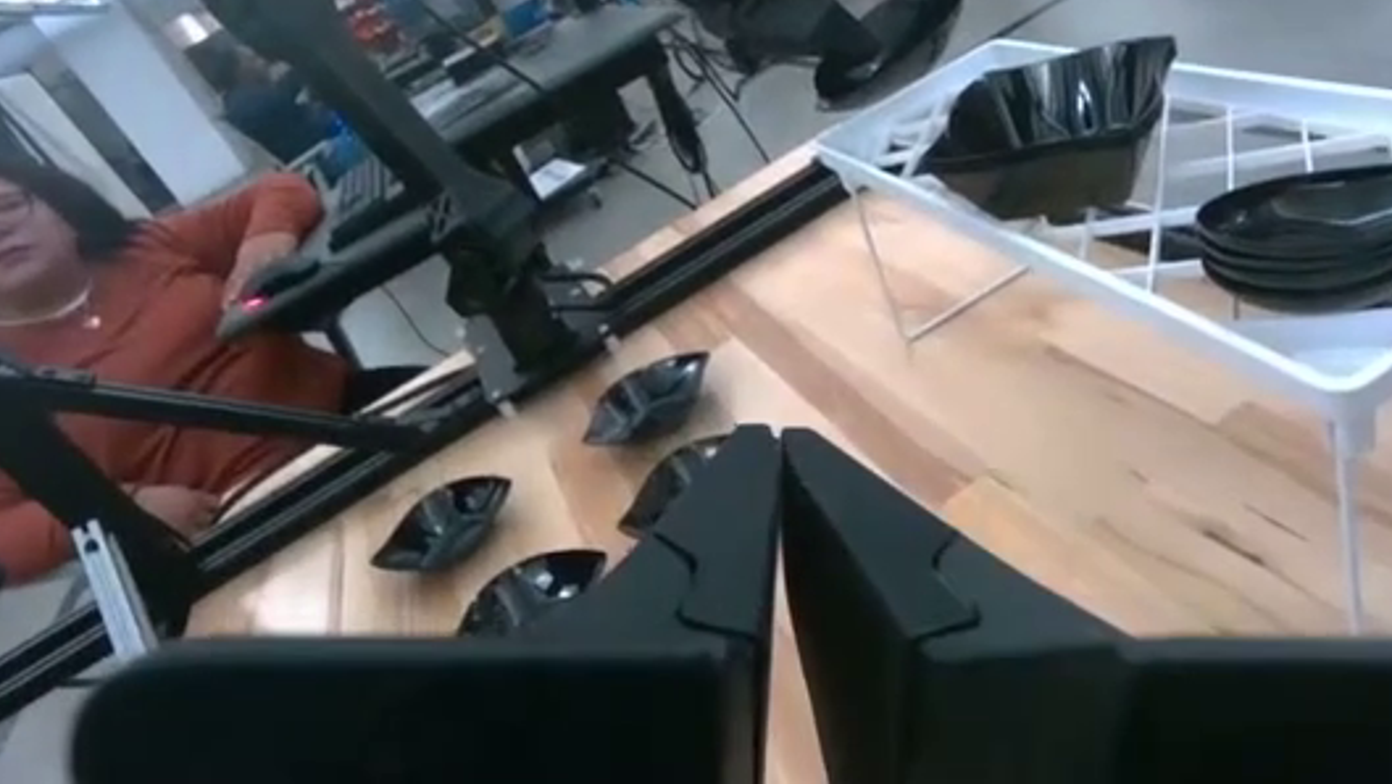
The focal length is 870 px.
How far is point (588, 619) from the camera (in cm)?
6.2
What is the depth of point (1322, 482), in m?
0.363
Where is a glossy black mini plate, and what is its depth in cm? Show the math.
Position in the image: (446, 524)
Edges: (403, 570), (496, 477)
Size in pixels = sqrt((496 - 403)**2 + (570 - 477)**2) = 132 px
True size ~ 8.5 cm
Depth = focal length * true size / size in pixels = 870 * 8.5 / 132 = 56.0 cm
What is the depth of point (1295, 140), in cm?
31.4
